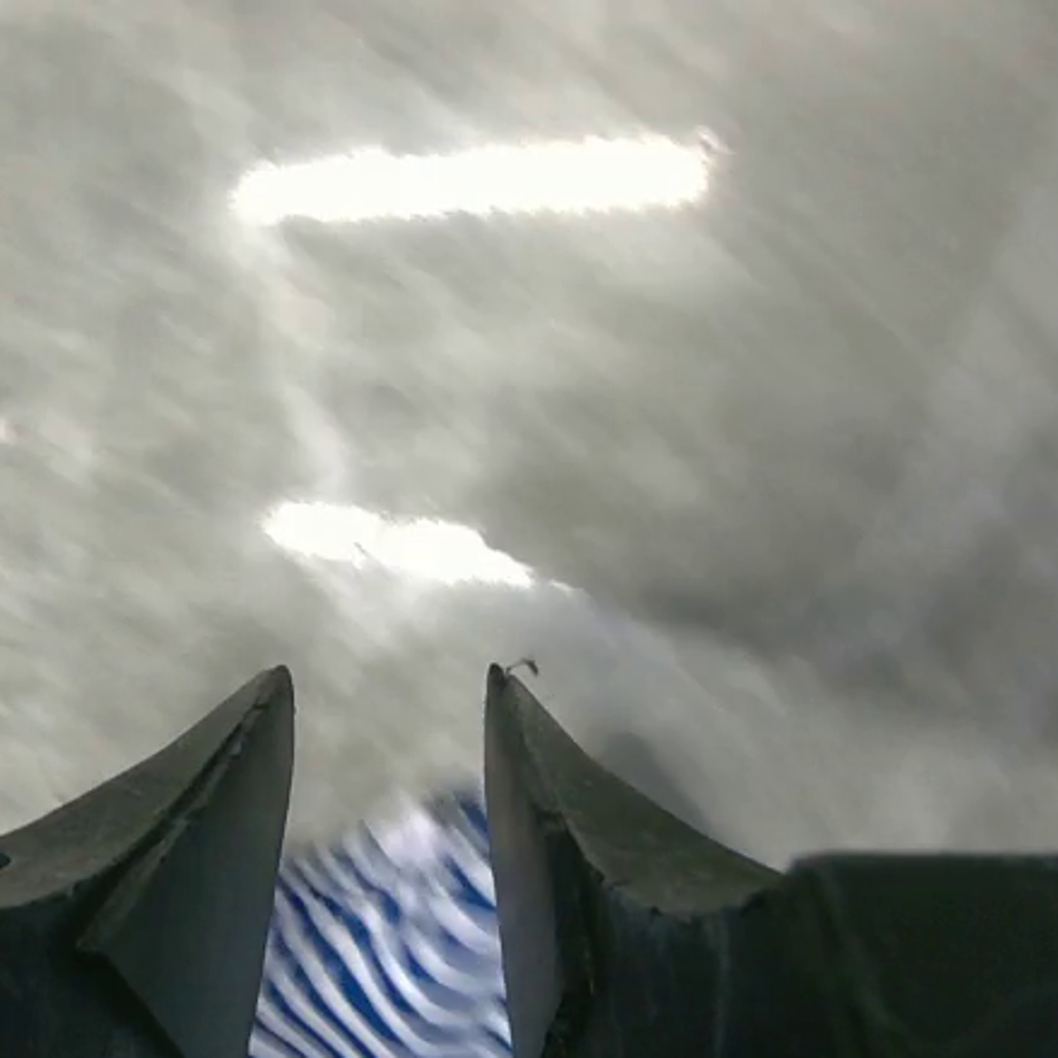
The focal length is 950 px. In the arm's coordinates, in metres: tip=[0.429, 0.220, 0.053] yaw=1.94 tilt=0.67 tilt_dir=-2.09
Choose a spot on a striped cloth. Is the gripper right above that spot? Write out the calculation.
Striped cloth: at (381, 1054)
Spot straight below the gripper: (483, 605)
Error right in the image ≈ -0.027 m
Error up in the image ≈ -0.131 m
Image right, in the arm's axes = (cos(yaw), sin(yaw)) = (cos(1.94), sin(1.94)) = (-0.361, 0.933)
Image up, in the arm's axes = (-sin(yaw), cos(yaw)) = (-0.933, -0.361)
Move = error right · image right + error up · image up = -0.027 · (-0.361, 0.933) + (-0.131) · (-0.933, -0.361) = (0.132, 0.022) m
Target = tip + move = (0.429, 0.220) + (0.132, 0.022) = (0.561, 0.242) m
Length of the move = √(0.132² + 0.022²) = 0.134 m
Lined up (within 0.02 m)? 0.134 ≥ 0.02, so no
